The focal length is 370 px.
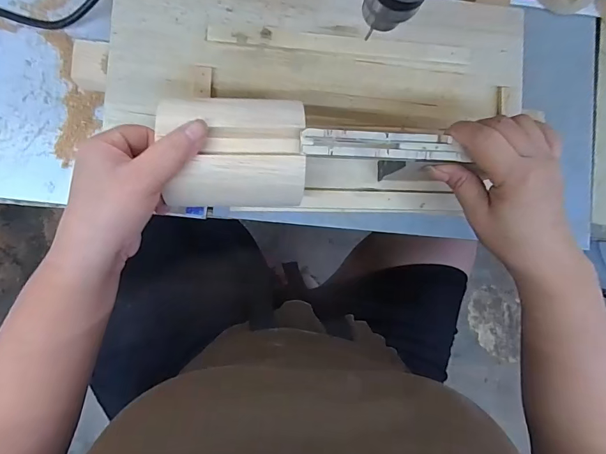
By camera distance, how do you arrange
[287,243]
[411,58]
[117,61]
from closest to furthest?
[117,61], [411,58], [287,243]

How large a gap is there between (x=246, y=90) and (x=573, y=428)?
0.365 metres

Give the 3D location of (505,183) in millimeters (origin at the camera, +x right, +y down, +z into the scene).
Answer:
(130, -28, 245)

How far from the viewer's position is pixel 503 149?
0.811 ft

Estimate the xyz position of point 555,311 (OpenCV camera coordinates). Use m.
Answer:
(0.171, 0.057, 0.258)

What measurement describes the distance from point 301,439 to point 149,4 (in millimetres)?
360

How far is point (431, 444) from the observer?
0.625ft

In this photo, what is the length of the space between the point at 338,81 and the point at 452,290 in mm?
349

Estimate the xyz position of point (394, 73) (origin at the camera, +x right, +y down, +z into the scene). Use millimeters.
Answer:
(85, -145, 352)

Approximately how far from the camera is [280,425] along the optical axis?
18.6cm

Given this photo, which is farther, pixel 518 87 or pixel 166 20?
pixel 518 87

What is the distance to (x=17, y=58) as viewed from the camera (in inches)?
13.16

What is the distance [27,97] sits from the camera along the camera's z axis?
0.334 metres

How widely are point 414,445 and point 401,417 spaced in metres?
0.015

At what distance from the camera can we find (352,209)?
334mm

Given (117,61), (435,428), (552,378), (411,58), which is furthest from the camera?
(411,58)

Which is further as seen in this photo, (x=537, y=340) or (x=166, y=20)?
(x=166, y=20)

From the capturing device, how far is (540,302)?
263 mm

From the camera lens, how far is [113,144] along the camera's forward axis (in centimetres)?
23.8

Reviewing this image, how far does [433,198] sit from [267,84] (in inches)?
7.16

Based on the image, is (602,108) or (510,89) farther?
(602,108)

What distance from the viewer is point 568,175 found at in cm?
42.4

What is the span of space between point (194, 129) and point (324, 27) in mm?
190
